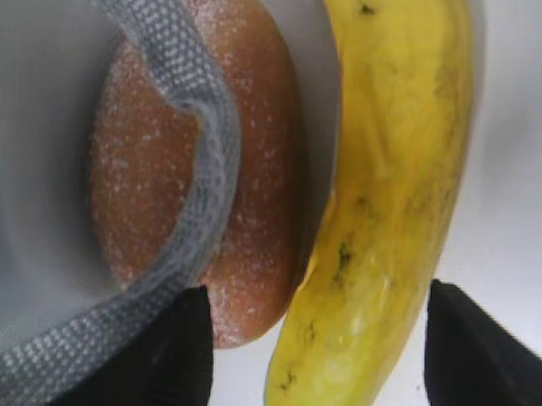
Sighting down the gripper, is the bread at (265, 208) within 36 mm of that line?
Yes.
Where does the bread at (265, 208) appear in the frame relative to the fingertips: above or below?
Above.
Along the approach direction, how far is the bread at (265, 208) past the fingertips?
Approximately 4.4 cm.
